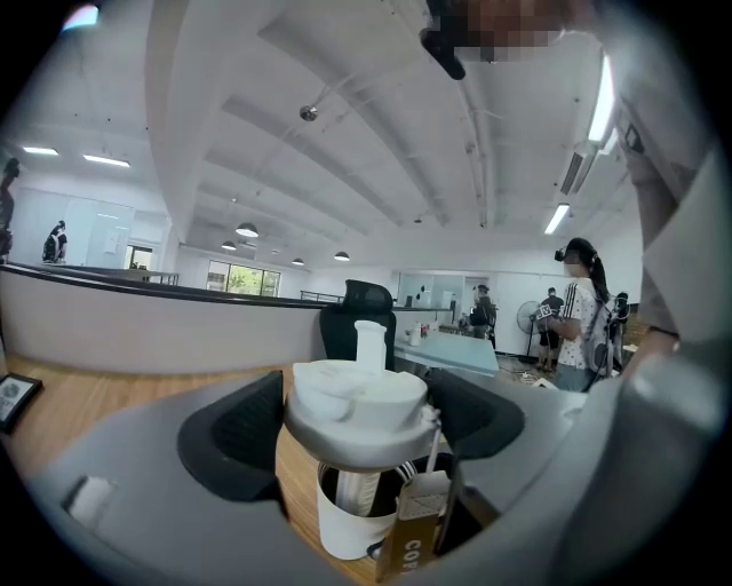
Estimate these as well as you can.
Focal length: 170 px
Prompt: how far away is the spot at pixel (396, 286) from the camera in this shot
Answer in a sentence.
Response: Seen from the camera, the spot at pixel (396, 286) lies at a depth of 5.69 m.

Prompt: At what distance from the camera does the spot at pixel (408, 228) appear? Answer in a sentence.
Response: Seen from the camera, the spot at pixel (408, 228) lies at a depth of 5.77 m.

Prompt: Find the distance between the spot at pixel (411, 252) and the camera. Answer in a sentence.
Response: The spot at pixel (411, 252) appears at a camera distance of 5.69 m.

